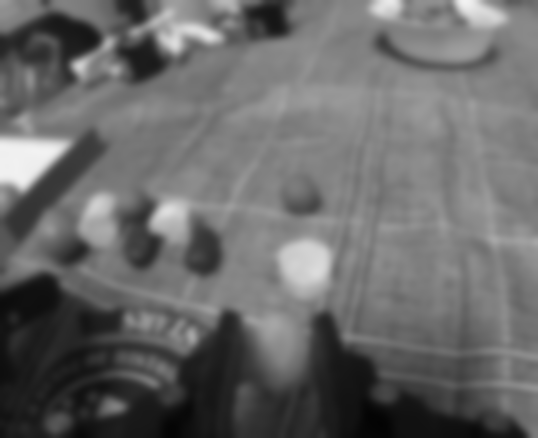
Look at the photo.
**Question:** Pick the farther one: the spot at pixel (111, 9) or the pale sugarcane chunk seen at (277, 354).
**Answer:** the spot at pixel (111, 9)

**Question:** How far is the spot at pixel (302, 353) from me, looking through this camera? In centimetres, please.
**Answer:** 11.9cm

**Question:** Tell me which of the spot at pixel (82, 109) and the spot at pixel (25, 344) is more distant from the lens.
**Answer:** the spot at pixel (82, 109)

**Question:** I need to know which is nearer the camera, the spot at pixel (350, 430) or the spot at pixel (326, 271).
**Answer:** the spot at pixel (350, 430)

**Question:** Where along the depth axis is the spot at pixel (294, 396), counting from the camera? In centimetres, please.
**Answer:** 14.1cm

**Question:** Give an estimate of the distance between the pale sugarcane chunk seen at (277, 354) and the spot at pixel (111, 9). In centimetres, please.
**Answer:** 203.4cm

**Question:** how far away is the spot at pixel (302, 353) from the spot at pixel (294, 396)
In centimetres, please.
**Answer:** 3.6cm

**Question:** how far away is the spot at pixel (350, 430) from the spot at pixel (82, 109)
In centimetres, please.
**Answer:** 47.5cm

